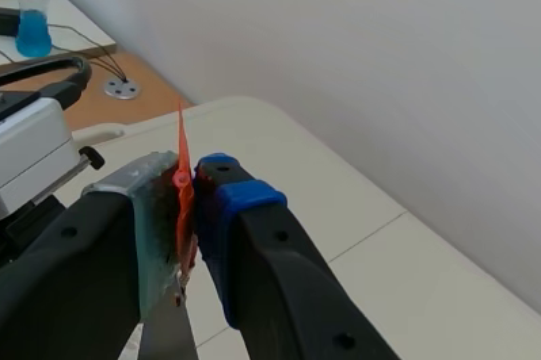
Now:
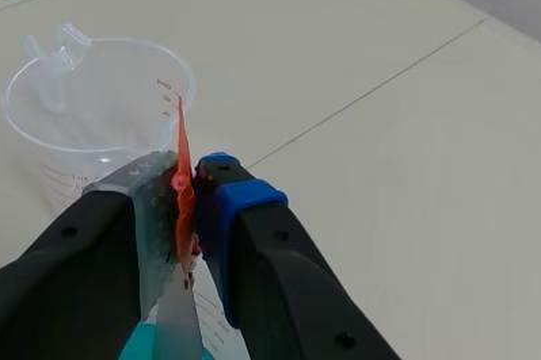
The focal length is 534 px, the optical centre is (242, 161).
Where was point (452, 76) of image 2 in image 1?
[374, 264]
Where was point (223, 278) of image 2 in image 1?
on the gripper
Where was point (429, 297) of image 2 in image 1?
out of view
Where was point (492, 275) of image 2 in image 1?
out of view
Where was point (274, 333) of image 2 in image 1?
on the gripper
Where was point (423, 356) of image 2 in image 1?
out of view
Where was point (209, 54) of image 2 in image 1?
hidden
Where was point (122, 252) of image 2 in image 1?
on the gripper
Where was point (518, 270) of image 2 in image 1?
out of view
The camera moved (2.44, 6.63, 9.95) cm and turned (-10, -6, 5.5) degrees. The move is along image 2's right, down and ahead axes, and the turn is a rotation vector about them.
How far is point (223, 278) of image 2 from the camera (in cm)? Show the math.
Match in image 1: it moves with the camera, so can't triangulate
Estimated depth ≈ 10.6 cm
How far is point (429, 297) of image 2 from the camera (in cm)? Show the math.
Match in image 1: out of view, so can't triangulate
Estimated depth ≈ 30.9 cm
